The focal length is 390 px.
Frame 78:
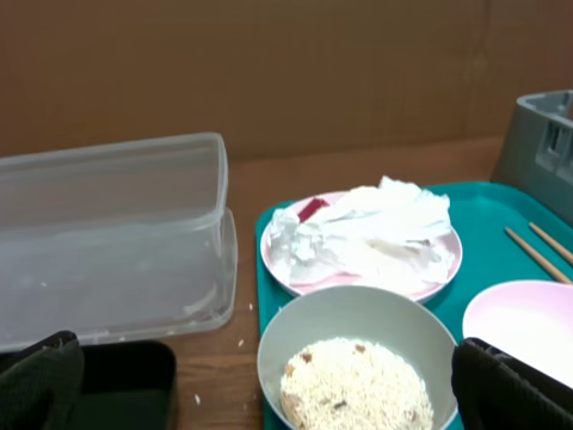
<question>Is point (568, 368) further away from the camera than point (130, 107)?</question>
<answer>No.</answer>
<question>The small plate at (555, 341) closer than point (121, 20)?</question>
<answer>Yes.</answer>
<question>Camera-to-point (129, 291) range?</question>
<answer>0.300 metres.</answer>
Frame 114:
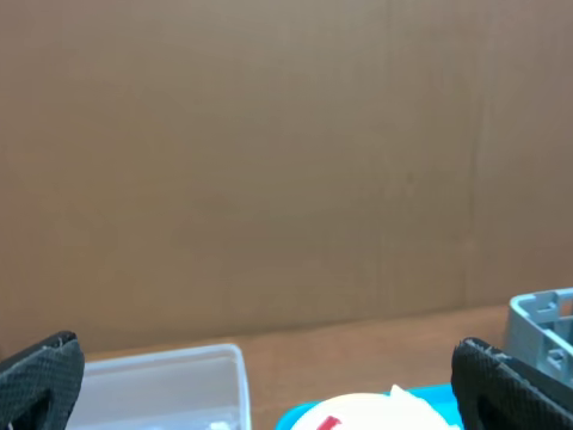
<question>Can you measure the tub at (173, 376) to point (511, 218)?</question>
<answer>0.547 metres.</answer>
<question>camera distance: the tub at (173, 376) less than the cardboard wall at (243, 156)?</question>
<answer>Yes.</answer>
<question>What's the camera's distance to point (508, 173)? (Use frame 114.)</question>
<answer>0.595 metres.</answer>
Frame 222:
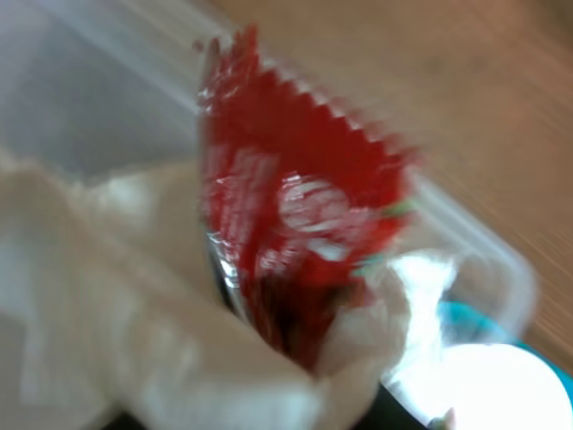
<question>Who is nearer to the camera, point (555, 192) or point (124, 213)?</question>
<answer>Point (124, 213).</answer>
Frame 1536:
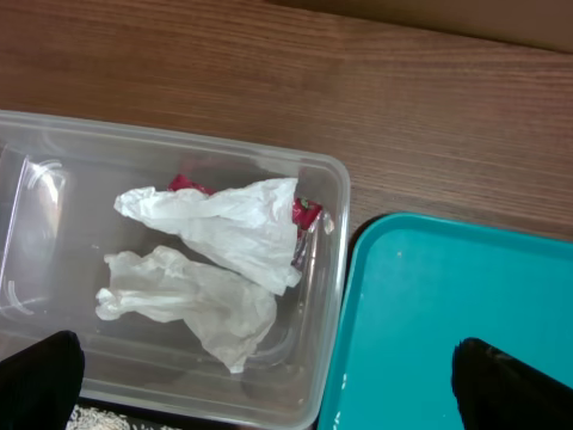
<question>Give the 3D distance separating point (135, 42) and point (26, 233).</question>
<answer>0.218 metres.</answer>
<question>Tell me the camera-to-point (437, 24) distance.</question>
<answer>0.373 metres.</answer>
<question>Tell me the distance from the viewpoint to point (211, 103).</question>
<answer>0.379 metres.</answer>
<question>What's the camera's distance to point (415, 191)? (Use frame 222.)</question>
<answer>0.269 metres.</answer>
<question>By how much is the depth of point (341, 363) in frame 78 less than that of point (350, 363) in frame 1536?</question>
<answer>0.085 metres.</answer>
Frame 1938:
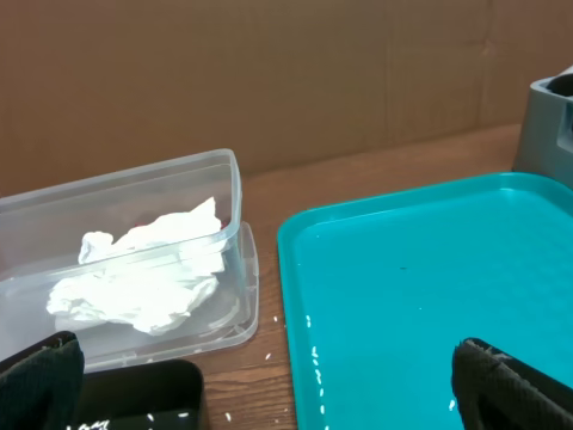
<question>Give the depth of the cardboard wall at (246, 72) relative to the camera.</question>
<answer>0.546 metres.</answer>
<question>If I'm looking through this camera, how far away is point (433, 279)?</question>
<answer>0.342 metres.</answer>
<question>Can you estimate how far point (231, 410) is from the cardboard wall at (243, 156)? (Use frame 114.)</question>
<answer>0.330 metres.</answer>
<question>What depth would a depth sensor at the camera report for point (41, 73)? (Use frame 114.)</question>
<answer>0.495 metres.</answer>
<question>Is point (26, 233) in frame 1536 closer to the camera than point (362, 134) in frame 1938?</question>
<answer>Yes.</answer>
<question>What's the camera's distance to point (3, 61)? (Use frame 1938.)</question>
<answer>0.520 metres.</answer>
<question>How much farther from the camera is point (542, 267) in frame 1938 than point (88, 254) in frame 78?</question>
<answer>0.062 metres.</answer>
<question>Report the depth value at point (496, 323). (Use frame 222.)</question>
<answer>0.298 metres.</answer>
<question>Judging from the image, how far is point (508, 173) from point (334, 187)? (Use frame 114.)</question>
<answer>0.266 metres.</answer>
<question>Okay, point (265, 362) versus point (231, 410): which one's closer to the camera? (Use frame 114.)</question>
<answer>Point (231, 410).</answer>
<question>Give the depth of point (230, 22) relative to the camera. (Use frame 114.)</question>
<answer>0.494 metres.</answer>
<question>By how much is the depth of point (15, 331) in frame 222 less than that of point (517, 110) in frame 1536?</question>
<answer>0.188 metres.</answer>
